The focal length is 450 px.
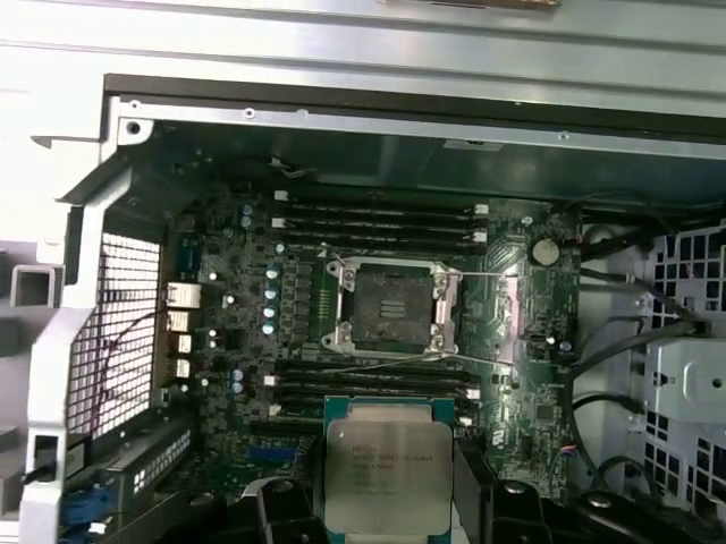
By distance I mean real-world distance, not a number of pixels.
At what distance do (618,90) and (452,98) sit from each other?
0.837ft

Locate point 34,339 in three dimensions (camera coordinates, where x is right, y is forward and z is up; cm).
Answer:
(-25.9, 35.2, -4.9)

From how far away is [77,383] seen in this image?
20.7cm

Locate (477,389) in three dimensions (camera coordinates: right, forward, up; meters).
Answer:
(0.084, 0.325, -0.081)

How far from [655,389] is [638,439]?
12.3 centimetres

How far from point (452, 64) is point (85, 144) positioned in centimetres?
28.7

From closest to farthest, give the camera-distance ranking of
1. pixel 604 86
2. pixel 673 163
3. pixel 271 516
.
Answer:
pixel 271 516 < pixel 673 163 < pixel 604 86

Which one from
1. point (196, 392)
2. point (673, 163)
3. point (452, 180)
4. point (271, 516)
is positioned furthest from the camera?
point (196, 392)

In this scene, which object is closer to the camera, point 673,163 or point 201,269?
point 673,163

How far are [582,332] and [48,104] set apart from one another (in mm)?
375

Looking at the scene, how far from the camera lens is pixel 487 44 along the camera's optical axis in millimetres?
370

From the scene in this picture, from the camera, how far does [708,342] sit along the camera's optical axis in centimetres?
26.4

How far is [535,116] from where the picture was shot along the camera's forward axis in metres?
0.195

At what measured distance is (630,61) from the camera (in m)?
0.368

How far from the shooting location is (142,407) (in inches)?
11.59

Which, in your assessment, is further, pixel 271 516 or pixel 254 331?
pixel 254 331

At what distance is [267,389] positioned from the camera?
323 millimetres

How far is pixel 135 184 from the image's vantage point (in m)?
0.219

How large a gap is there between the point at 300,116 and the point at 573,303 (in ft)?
0.852

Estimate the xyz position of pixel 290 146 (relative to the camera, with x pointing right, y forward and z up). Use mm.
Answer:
(-42, 268, 78)

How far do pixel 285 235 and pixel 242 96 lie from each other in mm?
152

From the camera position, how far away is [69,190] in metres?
0.195
